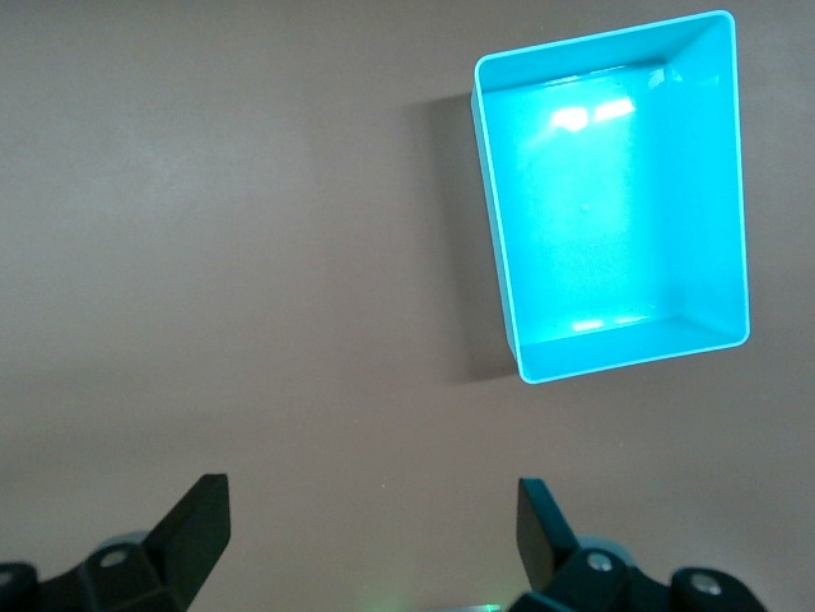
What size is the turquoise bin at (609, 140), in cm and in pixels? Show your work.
Actual size ≈ 33.0 cm
Edge pixels: (598, 34), (648, 360)
Size in pixels = √((648 − 598)² + (360 − 34)²) = 330 px
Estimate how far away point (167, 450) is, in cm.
63.0
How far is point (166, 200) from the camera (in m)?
0.570
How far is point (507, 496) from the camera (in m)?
0.652
